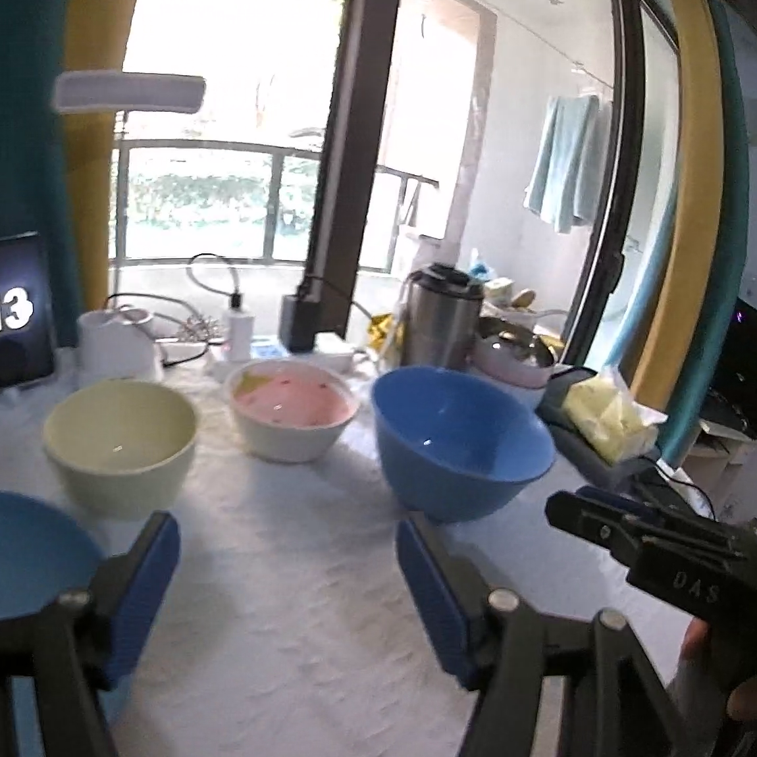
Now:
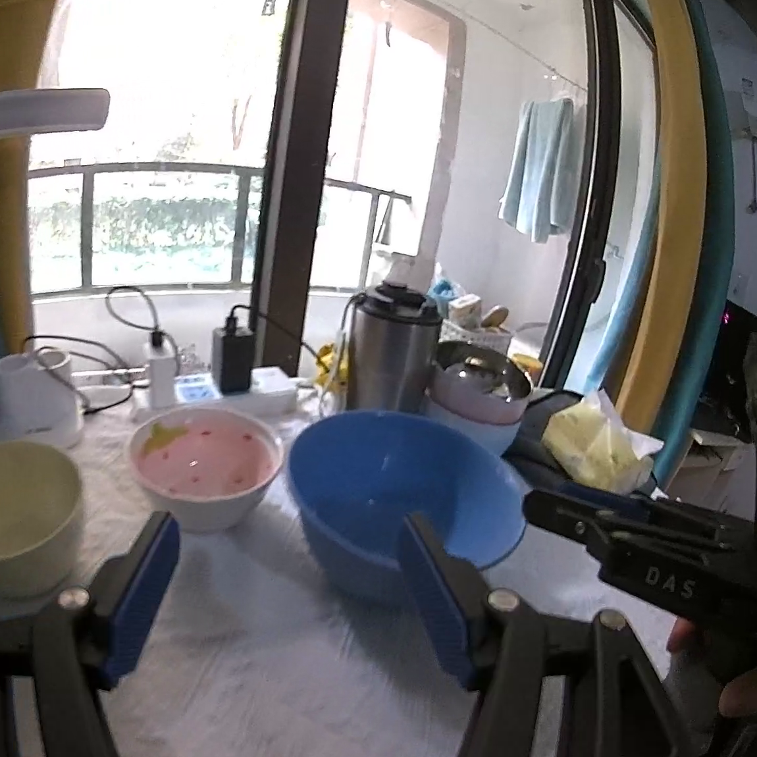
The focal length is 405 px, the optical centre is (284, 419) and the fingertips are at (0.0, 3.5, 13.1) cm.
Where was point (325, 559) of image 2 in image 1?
[397, 482]
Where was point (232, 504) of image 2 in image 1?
[322, 435]
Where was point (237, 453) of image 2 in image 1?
[314, 399]
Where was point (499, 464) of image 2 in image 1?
[533, 418]
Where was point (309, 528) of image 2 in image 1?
[384, 456]
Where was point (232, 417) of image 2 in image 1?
[309, 369]
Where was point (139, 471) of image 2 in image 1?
[239, 408]
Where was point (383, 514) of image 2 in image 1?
[438, 452]
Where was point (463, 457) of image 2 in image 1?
[504, 410]
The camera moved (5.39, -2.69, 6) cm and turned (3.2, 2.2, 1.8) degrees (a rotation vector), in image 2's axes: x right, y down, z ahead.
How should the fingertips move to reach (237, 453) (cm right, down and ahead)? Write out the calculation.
In image 1: (314, 399)
Lens distortion: small
Without the rotation = (314, 399) rotated by (-3.2, -2.2, -1.8) degrees = (298, 421)
Parallax in x = 298 − 237 = 61 px
Pixels from centre = 298 − 284 = 14 px
Depth = (focal length × move right − pixels from centre × move ahead) / parallax = (405 × 5.39 − 14 × 6) / 61 = (2182.95 − 84) / 61 = 2098.95 / 61 = 34.4 cm
Right of the camera = (x − centre x) × depth / focal length = (237 − 284) × 34.4 / 405 = -4.0 cm
Down from the camera = (y − centre y) × depth / focal length = (453 − 419) × 34.4 / 405 = 2.9 cm
Offset = (right, down, depth) − fingertips = (-4.0, 2.9, 34.4) − (0.0, 3.5, 13.1) = (-4.0, -0.6, 21.3) cm
Between the fingers? no
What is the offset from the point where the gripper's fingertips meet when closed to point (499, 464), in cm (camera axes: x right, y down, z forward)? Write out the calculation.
In image 1: (533, 418)
Lens distortion: too large to triangulate
Estimated depth ≈ 26.9 cm
Right of the camera ≈ 16.0 cm
Down from the camera ≈ 3.4 cm
Offset = (right, down, depth) − fingertips = (16.0, 3.4, 26.9) − (0.0, 3.5, 13.1) = (16.0, -0.1, 13.8) cm
Between the fingers? no
